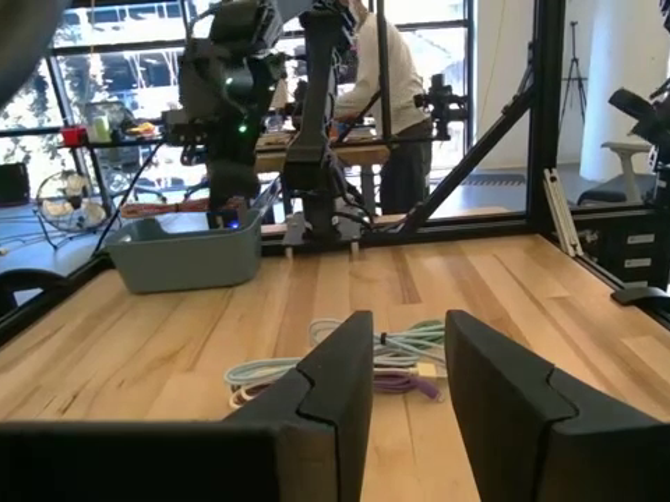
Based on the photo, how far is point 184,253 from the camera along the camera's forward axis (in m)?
0.64

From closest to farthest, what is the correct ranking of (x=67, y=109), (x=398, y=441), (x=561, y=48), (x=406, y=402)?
(x=398, y=441) < (x=406, y=402) < (x=561, y=48) < (x=67, y=109)

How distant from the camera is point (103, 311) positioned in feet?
2.07

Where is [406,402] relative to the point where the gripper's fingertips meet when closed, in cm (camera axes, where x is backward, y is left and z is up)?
(-27.2, -4.3, -10.9)

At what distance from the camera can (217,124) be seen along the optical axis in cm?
55.7

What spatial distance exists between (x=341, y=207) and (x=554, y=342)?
43.8 centimetres

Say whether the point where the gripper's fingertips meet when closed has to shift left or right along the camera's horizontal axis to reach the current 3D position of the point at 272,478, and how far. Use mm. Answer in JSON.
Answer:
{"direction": "left", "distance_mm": 24}

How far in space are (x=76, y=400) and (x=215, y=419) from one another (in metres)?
0.15

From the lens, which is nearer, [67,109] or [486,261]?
[486,261]

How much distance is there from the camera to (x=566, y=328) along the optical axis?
45.8 centimetres

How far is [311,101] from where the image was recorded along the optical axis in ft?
2.35

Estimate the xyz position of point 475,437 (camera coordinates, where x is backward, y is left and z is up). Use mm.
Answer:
(-83, -27, -35)

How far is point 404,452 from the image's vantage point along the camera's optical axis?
32.8 centimetres

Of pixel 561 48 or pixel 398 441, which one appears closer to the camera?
pixel 398 441

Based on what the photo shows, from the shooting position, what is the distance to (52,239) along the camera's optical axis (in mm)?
4113

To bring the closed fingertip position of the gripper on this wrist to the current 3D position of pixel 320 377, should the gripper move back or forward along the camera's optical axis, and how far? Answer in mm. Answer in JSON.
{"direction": "back", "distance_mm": 37}

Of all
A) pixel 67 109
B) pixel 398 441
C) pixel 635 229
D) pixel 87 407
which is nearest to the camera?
pixel 398 441

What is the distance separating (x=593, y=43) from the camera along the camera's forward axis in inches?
136.56

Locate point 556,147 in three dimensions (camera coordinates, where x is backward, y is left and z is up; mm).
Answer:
(-695, -354, 166)

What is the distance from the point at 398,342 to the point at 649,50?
13.550ft

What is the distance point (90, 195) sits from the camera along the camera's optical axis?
4.45 m

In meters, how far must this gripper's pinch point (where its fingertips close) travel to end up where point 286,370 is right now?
0.30

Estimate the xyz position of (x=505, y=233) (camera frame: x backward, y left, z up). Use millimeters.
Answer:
(-751, -292, 30)

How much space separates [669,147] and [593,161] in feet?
10.49

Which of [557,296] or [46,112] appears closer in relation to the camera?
[557,296]

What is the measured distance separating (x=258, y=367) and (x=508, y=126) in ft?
1.75

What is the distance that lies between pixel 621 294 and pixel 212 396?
1.496ft
